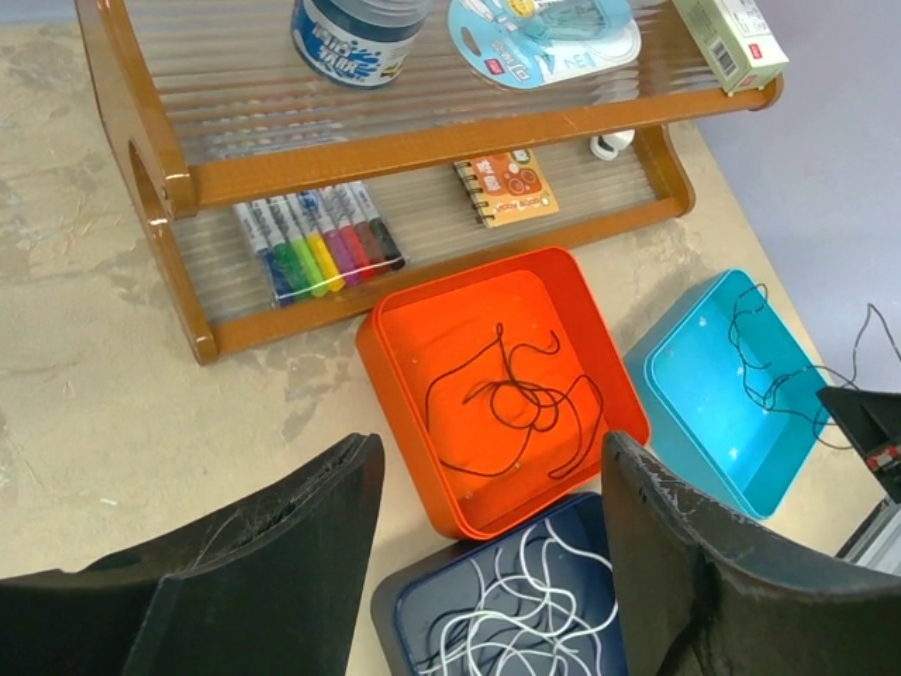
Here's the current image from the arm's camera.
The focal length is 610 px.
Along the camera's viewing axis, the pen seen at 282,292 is 0.41m out.
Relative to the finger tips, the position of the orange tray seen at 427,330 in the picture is higher.
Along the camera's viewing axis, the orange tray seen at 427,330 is 0.49m out.
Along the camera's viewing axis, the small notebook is 0.53m out.
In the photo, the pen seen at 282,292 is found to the left of the gripper.
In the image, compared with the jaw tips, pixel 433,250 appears higher.
